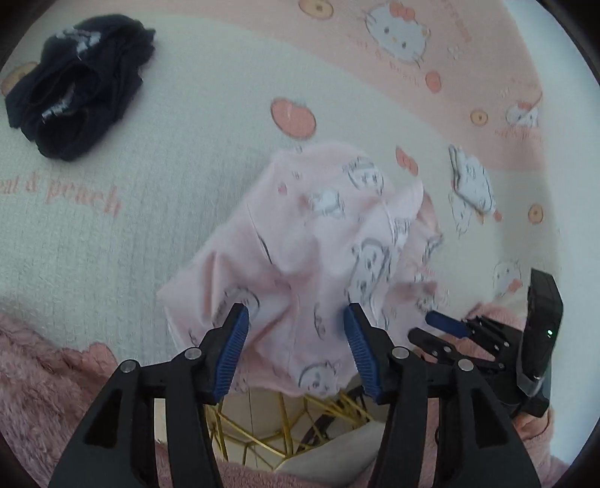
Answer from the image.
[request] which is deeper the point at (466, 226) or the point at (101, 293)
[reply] point at (466, 226)
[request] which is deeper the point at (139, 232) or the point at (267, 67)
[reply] point at (267, 67)
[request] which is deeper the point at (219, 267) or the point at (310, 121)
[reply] point at (310, 121)
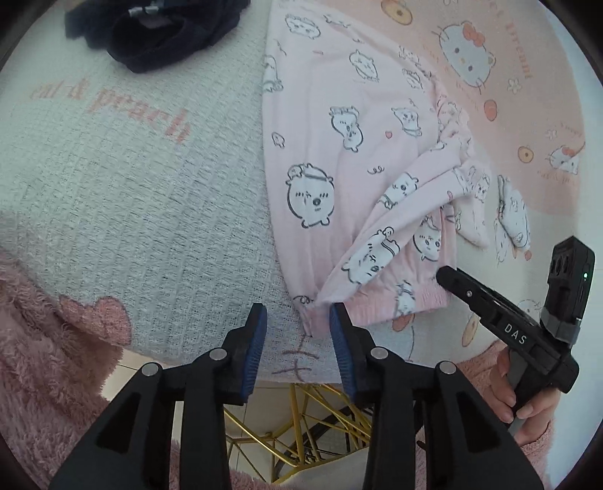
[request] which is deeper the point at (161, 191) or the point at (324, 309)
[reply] point at (324, 309)
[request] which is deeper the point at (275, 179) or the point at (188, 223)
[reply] point at (275, 179)
